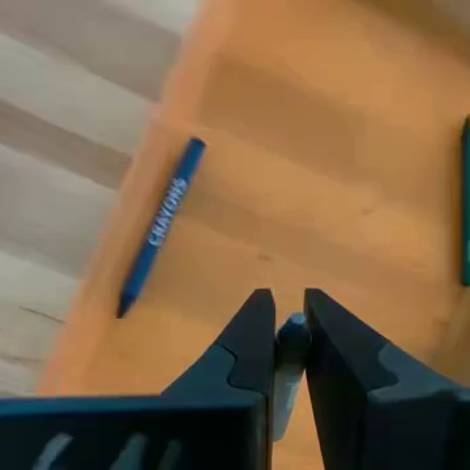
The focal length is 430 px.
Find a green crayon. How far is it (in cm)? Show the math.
Position in the image: (468, 200)
Edges: (469, 115), (469, 286)
Apparent span = 286 − 115 = 171 px
Real span ≈ 9.0 cm
Depth = focal length × real span ÷ apparent span = 430 × 9.0 ÷ 171 = 22.6 cm
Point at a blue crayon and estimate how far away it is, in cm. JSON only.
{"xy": [161, 225], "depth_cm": 19.0}
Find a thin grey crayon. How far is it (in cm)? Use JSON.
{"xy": [286, 345], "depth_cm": 9.4}
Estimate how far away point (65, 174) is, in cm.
18.9
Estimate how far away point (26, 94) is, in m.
0.184
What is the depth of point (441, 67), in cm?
22.0
